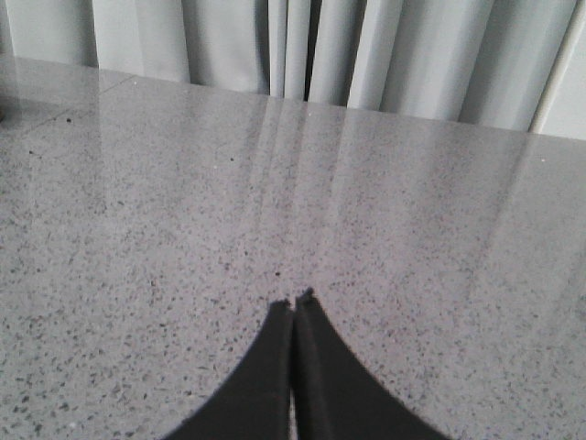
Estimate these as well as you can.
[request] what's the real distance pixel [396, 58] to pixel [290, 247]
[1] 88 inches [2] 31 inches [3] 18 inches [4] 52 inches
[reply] [3]
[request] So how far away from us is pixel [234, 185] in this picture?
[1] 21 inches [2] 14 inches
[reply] [2]
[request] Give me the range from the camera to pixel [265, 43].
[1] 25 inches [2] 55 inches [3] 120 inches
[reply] [1]
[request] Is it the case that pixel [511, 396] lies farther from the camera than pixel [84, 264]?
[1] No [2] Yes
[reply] [1]
